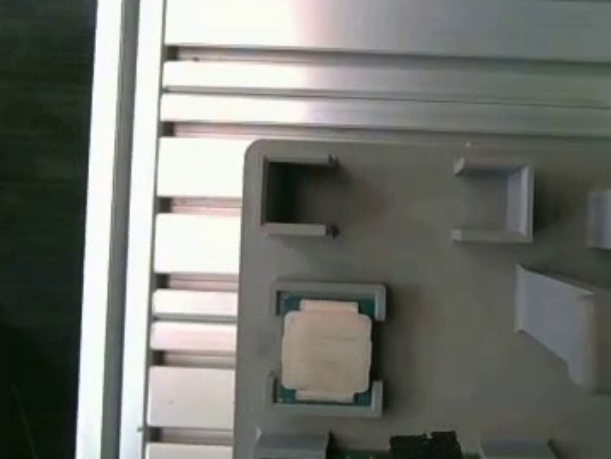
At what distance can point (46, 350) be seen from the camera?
49.86 inches

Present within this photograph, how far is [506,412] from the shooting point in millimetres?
339

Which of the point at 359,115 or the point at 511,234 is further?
the point at 359,115

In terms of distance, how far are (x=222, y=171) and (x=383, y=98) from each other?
92 millimetres

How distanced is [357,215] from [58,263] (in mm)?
1031

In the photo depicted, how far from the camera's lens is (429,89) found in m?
0.348

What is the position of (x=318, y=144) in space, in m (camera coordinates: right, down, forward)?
(0.007, -0.044, 0.350)

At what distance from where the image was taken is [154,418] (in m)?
0.368

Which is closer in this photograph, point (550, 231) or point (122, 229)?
point (550, 231)

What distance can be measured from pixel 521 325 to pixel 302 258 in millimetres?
115

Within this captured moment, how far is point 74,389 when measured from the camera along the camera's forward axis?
4.136ft

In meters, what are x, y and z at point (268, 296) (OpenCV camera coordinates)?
(-0.017, 0.032, 0.339)

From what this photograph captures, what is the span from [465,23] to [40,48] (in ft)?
3.629

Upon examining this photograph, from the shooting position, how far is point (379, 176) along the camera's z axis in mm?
345

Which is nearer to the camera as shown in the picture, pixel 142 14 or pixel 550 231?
pixel 550 231

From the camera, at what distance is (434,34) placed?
1.137 ft

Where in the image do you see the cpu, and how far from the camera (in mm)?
(326, 352), 333 mm

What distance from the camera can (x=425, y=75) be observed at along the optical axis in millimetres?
348
